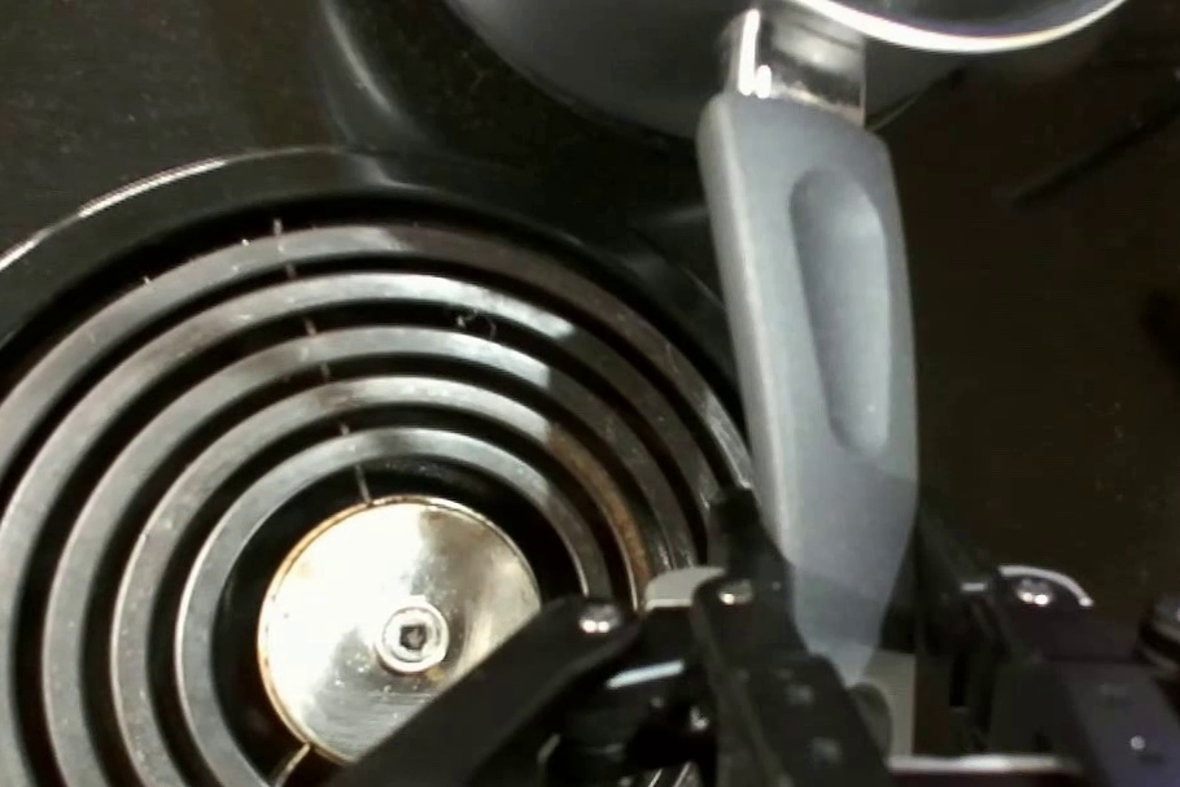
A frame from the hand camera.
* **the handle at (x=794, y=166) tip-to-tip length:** 0.094 m.
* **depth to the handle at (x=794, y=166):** 0.163 m.
